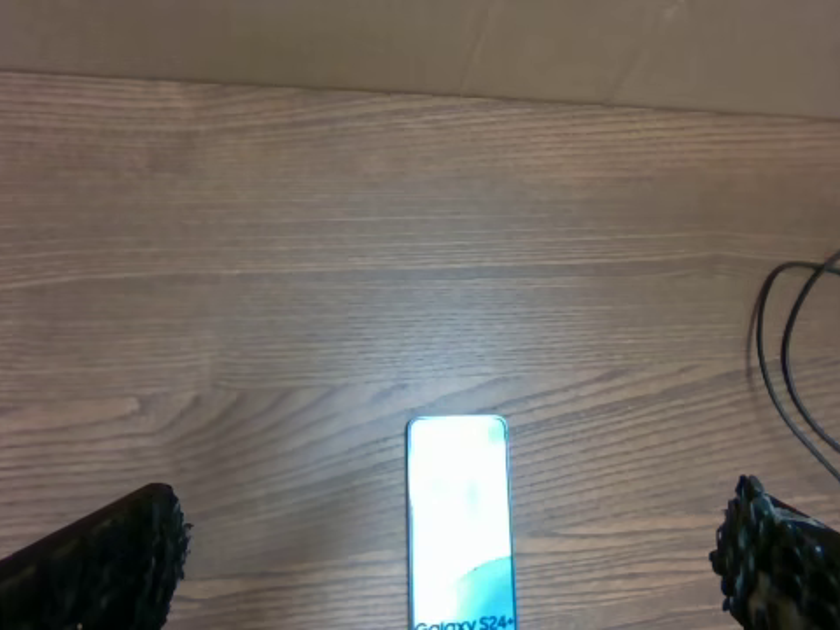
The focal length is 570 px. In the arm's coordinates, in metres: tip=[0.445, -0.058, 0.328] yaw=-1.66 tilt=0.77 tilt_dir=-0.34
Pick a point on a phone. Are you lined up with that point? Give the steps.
Phone: pixel (457, 466)
Where the gripper would land if lowered straight down: (348, 491)
Error right in the picture ≈ 0.078 m
Error up in the picture ≈ 0.019 m
Picture right, in the arm's axes = (cos(yaw), sin(yaw)) = (cos(-1.66), sin(-1.66)) = (-0.089, -0.996)
Picture up, in the arm's axes = (-sin(yaw), cos(yaw)) = (0.996, -0.089)
Move = error right · picture right + error up · picture up = 0.078 · (-0.089, -0.996) + 0.019 · (0.996, -0.089) = (0.012, -0.079) m
Goal = tip + move = (0.445, -0.058) + (0.012, -0.079) = (0.457, -0.137) m
Length of the move = √(0.012² + (-0.079)²) = 0.080 m
Lined up (within 0.02 m)? 0.080 ≥ 0.02, so no
